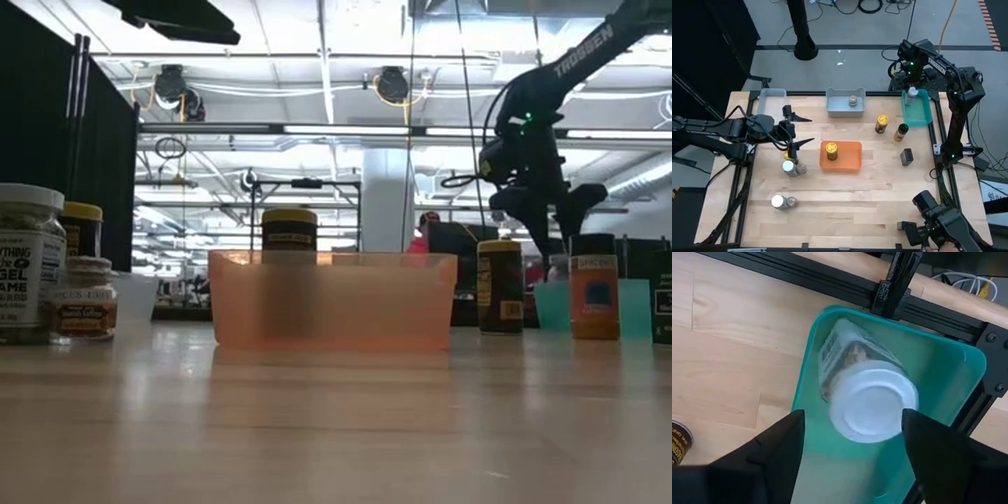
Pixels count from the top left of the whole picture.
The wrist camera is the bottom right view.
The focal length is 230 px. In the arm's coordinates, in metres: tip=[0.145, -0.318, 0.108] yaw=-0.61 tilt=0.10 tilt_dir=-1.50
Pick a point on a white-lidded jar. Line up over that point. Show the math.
White-lidded jar: at (869, 403)
Spot straight below the gripper: (852, 410)
Gap right in the picture ≈ 0.009 m
Gap up in the picture ≈ 0.004 m
Picture right, in the arm's axes = (cos(yaw), sin(yaw)) = (cos(-0.61), sin(-0.61)) = (0.820, -0.573)
Picture up, in the arm's axes = (-sin(yaw), cos(yaw)) = (0.573, 0.820)
Move = gap right · picture right + gap up · picture up = 0.009 · (0.820, -0.573) + 0.004 · (0.573, 0.820) = (0.010, -0.002) m
Target = tip + move = (0.145, -0.318) + (0.010, -0.002) = (0.155, -0.320) m
Length of the move = √(0.010² + (-0.002)²) = 0.010 m
Lined up already (within 0.02 m)? 0.010 < 0.02, so yes
